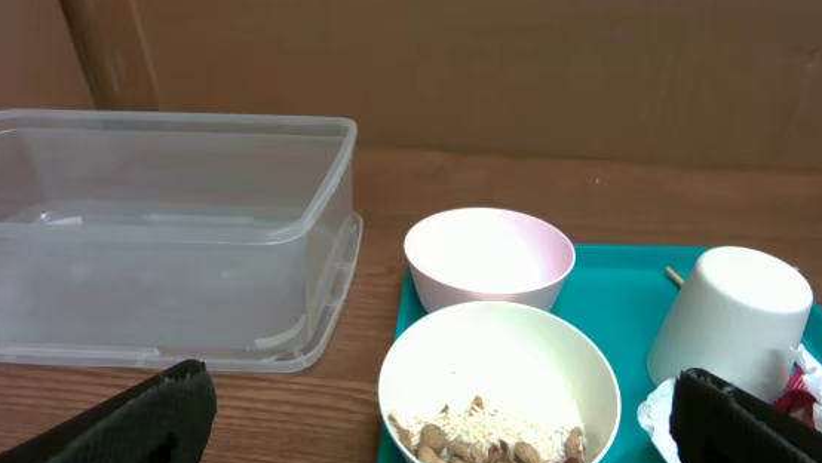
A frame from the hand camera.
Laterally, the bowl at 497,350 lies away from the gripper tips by 3.2 cm to the right.
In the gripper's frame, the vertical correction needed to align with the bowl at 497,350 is 12.8 cm down.
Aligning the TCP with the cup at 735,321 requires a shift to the right.
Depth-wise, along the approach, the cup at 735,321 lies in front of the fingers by 13.3 cm.
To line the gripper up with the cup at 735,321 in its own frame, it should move 15.4 cm to the right and 8.9 cm down.
